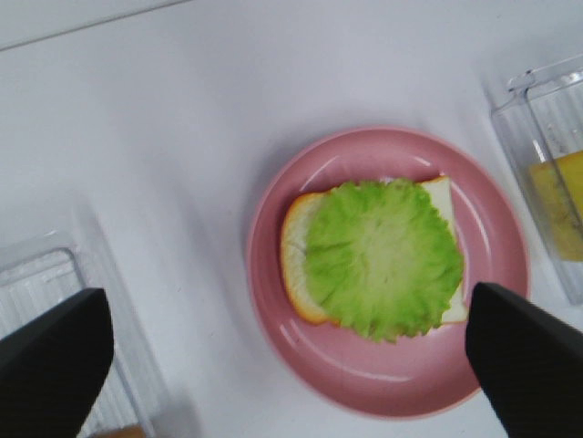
### In the direction the gripper is pointing, how far off is the plate seen at 422,374?
A: 6.3 inches
B: 10.3 inches
C: 3.9 inches
A

### Should you shift left or right to be lined up with the plate seen at 422,374?
A: right
B: left
A

### how much left or right till im lined up with the bread slice seen at 304,207
Right 0.5 inches

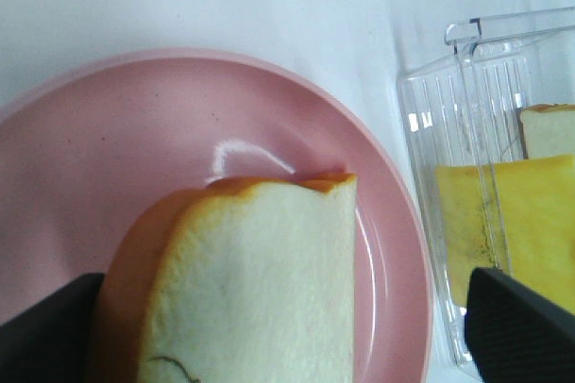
### In the direction the gripper is pointing, how far off is the plate seen at 130,128?
A: 1.6 inches
B: 1.0 inches
C: 2.4 inches
D: 3.8 inches
C

### Should you shift left or right to be lined up with the white bread slice seen at 556,130?
A: left
B: right
B

### how much left or right till im lined up with the plate seen at 130,128
A: left 2.2 inches
B: right 2.2 inches
A

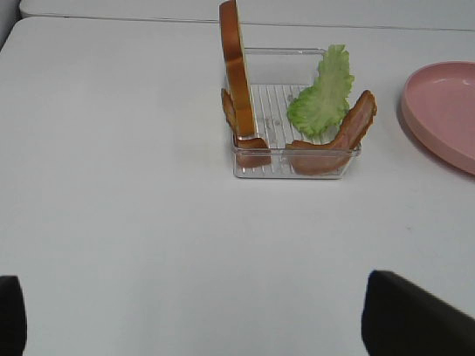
### In the direction the gripper is pointing, how far off is the lettuce leaf seen at 320,106?
A: 6.3 inches
B: 16.5 inches
C: 26.7 inches
D: 10.2 inches
B

### Should you shift left or right to be lined up with the lettuce leaf seen at 320,106?
A: right
B: left
A

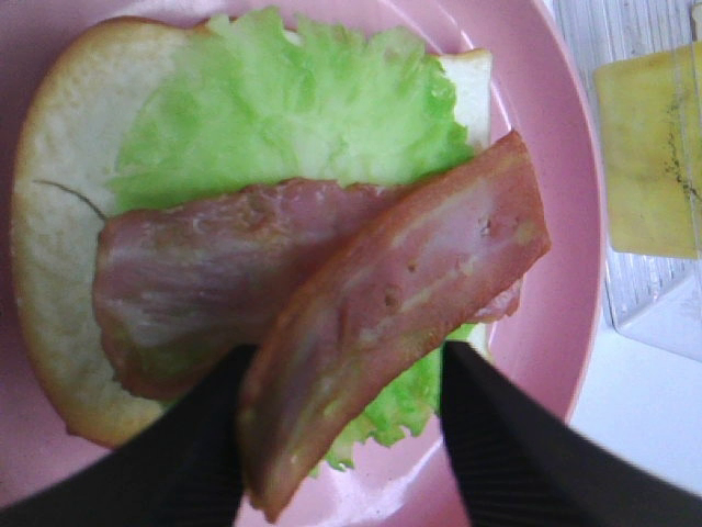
### In the direction the gripper is pointing, how far off is the white bread slice seen at 89,99?
0.4 inches

### Should you shift left or right to be lined up with the white bread slice seen at 89,99?
A: right
B: left
B

